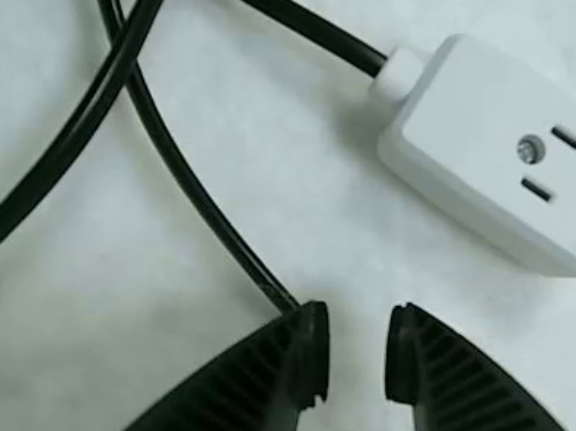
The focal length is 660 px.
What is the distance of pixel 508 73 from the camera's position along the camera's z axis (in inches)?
5.64

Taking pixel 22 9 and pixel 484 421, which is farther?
pixel 22 9

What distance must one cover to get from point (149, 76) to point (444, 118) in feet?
0.232

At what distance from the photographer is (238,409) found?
101mm

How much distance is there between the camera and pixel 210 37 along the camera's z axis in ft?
0.538

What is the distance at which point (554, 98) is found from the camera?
0.471 ft

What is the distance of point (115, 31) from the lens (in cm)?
15.5

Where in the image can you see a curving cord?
(190, 187)

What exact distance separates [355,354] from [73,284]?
69 mm

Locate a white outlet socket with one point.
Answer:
(511, 172)

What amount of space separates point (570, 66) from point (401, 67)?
5.6 cm

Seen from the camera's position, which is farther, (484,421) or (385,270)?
(385,270)

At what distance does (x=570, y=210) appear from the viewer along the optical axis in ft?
0.462

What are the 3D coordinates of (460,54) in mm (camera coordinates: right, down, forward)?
(38, -35, 143)

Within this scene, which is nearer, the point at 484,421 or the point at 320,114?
the point at 484,421

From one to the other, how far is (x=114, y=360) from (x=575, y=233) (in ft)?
0.356

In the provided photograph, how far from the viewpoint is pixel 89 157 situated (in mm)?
161

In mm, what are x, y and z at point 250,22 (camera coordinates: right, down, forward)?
(-9, -47, 165)

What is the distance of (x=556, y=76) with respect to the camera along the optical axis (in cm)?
17.1
